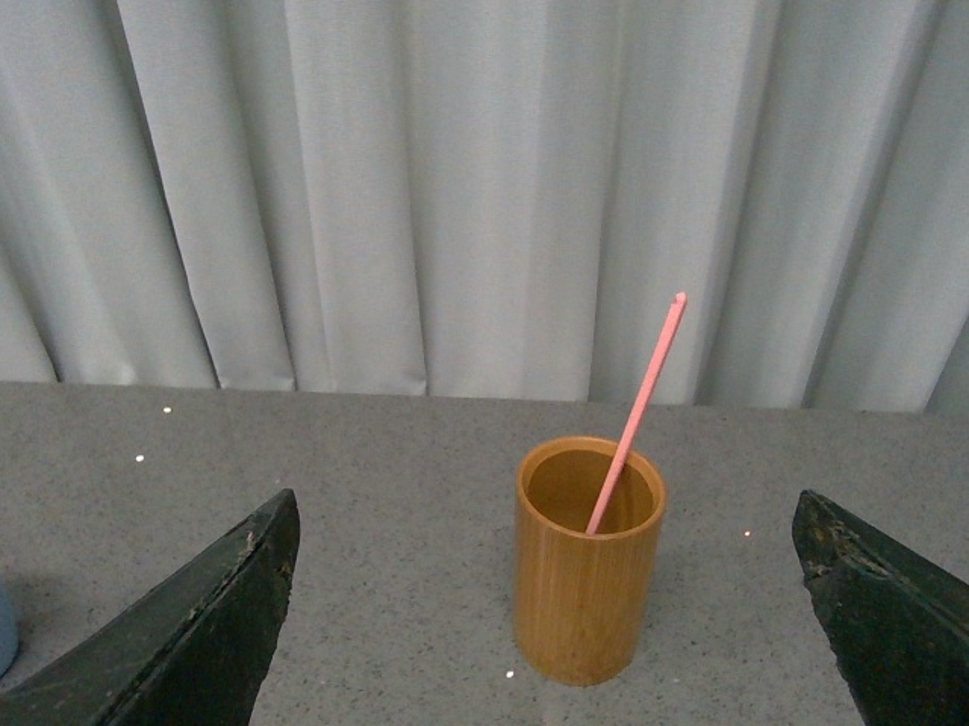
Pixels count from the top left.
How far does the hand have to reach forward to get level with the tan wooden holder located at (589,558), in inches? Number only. 5.5
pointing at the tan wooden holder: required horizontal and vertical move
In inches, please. 1.7 right, 6.5 down
